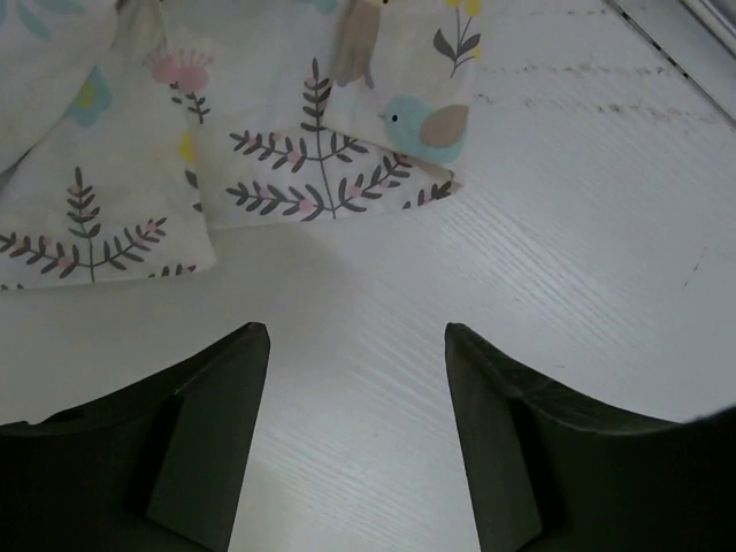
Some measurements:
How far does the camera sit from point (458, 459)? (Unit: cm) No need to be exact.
about 24 cm
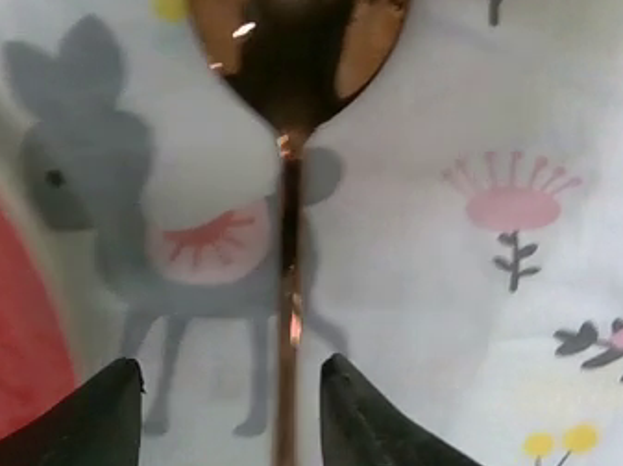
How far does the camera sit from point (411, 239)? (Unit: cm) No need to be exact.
about 15 cm
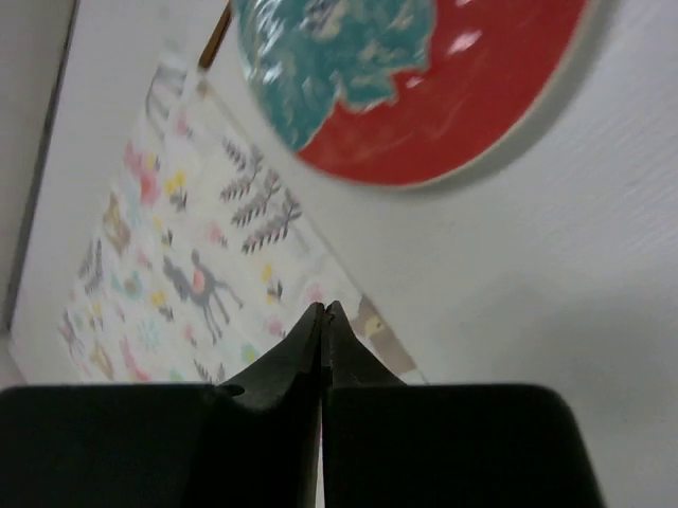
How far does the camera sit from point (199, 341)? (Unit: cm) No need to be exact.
about 43 cm
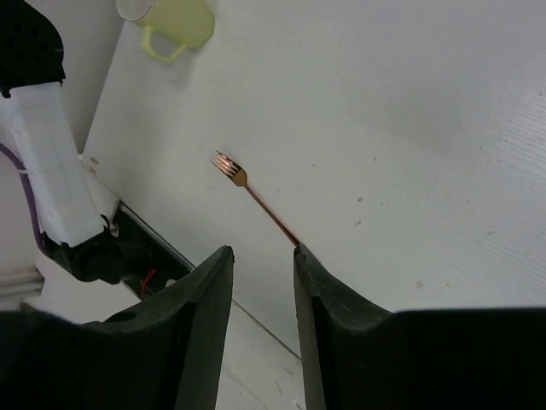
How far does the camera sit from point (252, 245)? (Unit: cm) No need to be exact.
about 46 cm
